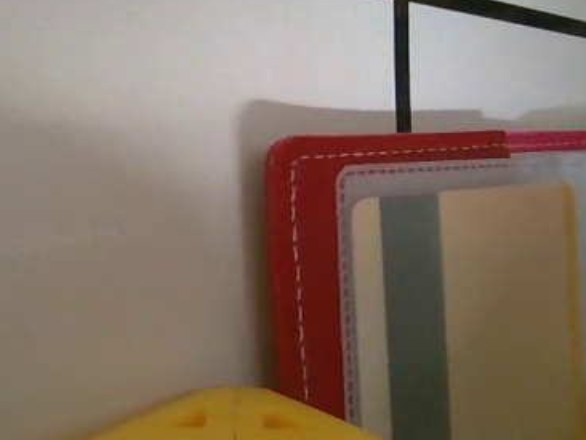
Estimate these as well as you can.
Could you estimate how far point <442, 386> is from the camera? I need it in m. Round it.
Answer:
0.11
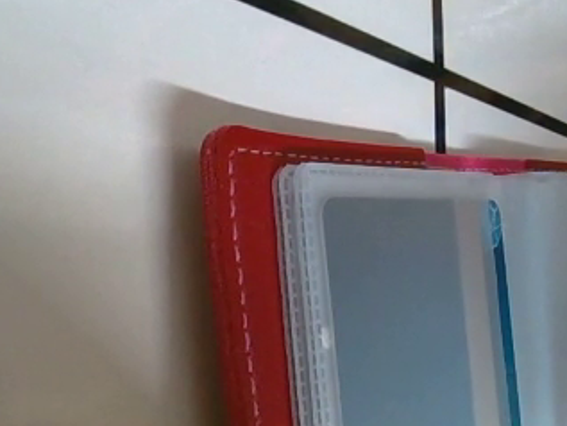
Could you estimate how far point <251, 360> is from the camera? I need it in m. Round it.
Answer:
0.09
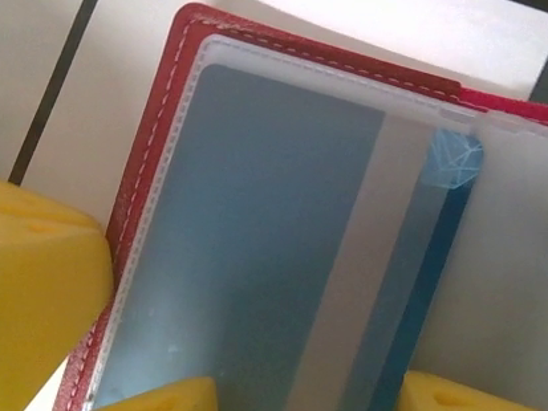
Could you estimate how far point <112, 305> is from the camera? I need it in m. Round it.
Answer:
0.11
